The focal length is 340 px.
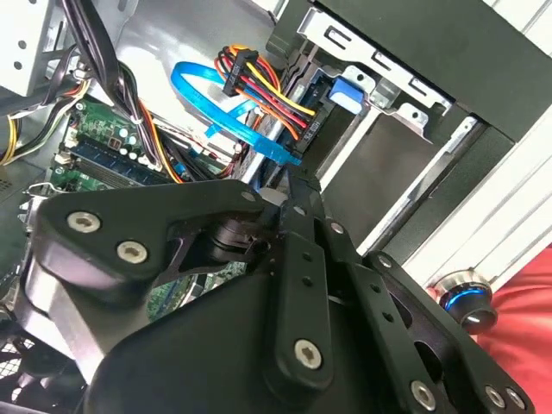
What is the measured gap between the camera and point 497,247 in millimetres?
421

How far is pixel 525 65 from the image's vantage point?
0.505 ft

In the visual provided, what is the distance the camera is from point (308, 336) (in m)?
0.066

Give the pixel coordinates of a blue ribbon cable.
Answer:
(214, 109)

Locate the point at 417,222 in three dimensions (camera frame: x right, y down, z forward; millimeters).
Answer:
(79, 9, 190)

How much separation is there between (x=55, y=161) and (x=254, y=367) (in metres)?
0.353

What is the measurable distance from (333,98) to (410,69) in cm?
3.7

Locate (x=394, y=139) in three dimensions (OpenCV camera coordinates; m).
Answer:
(0.095, -0.052, 0.269)

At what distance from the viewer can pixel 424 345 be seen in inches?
3.90

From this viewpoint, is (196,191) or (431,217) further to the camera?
(431,217)

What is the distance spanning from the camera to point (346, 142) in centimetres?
18.8

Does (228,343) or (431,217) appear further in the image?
(431,217)

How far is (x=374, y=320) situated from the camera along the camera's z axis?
0.079 meters

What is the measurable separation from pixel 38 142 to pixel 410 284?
1.131ft

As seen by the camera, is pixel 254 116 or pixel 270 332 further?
pixel 254 116

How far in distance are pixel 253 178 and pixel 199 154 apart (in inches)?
4.52

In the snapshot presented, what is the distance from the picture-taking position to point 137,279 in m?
0.066

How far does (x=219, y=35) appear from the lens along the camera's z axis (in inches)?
11.81
